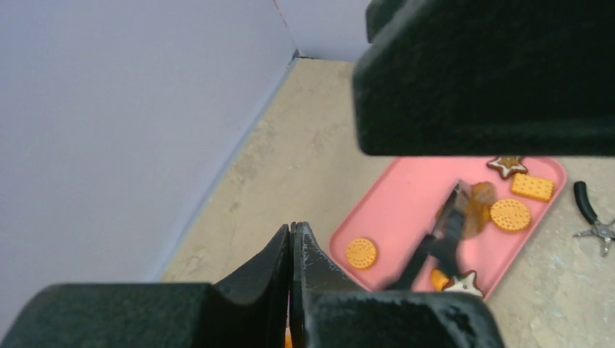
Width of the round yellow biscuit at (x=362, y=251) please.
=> Best guess: 0.046 meters.
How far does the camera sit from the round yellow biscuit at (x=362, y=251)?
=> I'd say 0.470 meters.
